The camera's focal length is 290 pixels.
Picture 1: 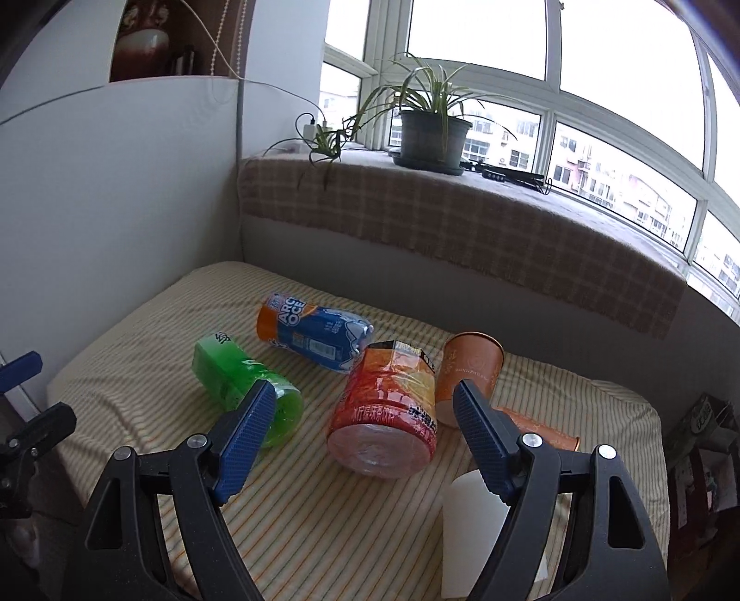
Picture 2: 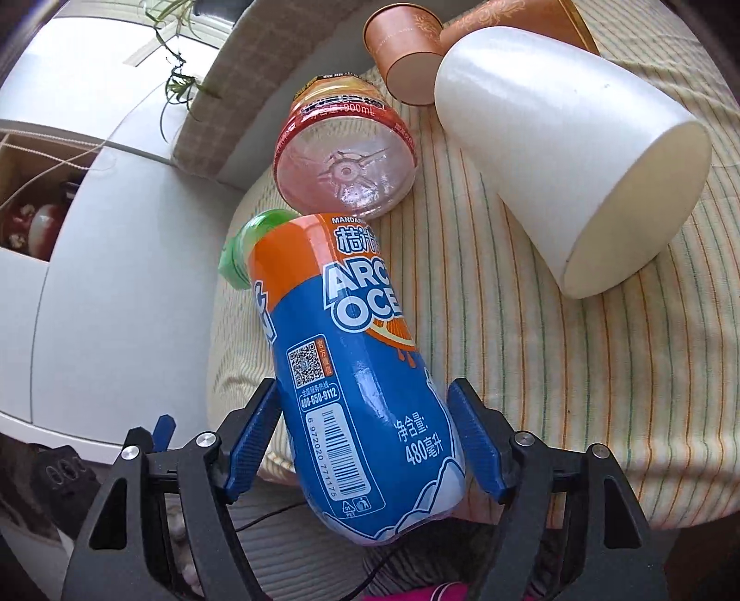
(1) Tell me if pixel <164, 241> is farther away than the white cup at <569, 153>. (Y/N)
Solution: Y.
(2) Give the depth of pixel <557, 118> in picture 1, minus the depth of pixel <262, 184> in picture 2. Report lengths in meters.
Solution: 0.320 m.
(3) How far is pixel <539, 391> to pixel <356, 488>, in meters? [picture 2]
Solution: 0.077 m.
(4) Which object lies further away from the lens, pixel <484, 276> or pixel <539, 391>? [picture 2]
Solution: Pixel <484, 276>.
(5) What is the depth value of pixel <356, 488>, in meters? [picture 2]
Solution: 0.077 m.
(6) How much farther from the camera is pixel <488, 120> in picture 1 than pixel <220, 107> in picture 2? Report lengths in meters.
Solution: 0.511 m.
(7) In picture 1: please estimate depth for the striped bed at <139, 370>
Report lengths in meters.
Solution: 0.268 m.
